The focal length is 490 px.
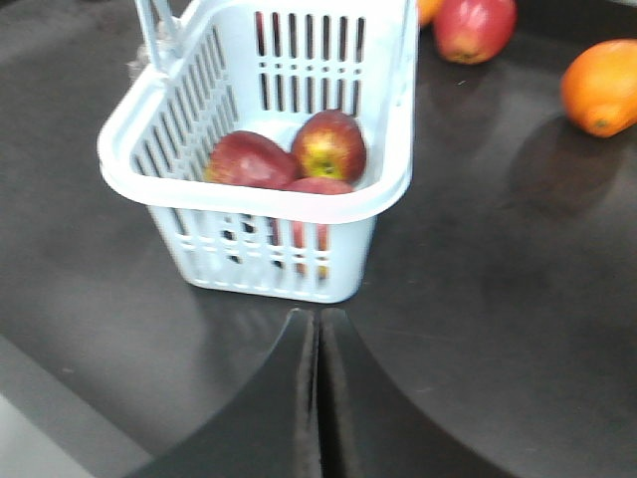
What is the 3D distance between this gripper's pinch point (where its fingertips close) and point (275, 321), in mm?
289

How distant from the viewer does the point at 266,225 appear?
1.057ft

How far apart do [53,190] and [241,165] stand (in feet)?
0.70

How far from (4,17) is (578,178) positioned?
802 mm

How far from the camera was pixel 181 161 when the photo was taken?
402 mm

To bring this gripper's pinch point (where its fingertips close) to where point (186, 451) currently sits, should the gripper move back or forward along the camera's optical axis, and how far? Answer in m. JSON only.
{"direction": "back", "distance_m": 0.057}

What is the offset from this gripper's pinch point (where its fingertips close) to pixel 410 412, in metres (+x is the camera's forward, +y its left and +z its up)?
(-0.044, -0.014, 0.001)

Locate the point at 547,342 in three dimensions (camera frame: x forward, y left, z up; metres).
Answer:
(0.392, -0.178, -0.091)

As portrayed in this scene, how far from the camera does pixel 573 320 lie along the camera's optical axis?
0.41 m

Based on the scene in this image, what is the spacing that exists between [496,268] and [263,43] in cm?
31.0

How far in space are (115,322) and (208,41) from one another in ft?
0.83

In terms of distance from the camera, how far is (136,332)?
1.297 ft

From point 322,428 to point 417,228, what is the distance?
37.6 centimetres

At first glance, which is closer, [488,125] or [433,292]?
[433,292]

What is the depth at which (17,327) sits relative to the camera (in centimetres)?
39.6

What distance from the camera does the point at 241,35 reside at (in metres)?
0.47

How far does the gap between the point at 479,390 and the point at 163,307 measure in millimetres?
255

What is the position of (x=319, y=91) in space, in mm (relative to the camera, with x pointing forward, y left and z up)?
(512, 0, 139)

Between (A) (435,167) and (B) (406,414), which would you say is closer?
(B) (406,414)

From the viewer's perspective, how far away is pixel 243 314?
40.8 cm

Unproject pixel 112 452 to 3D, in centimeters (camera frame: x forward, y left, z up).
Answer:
(33.6, 13.8, -15.2)

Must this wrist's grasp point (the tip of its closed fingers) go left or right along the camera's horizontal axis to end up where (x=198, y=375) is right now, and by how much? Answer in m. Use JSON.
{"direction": "left", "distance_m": 0.091}

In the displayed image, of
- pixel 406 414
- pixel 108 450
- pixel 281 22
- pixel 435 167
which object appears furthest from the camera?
pixel 435 167

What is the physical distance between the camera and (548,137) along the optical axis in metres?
0.56

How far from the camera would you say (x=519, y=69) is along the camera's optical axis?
25.72 inches

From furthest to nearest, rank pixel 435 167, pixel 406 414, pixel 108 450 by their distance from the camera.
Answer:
pixel 435 167 > pixel 108 450 > pixel 406 414

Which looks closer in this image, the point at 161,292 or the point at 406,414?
the point at 406,414
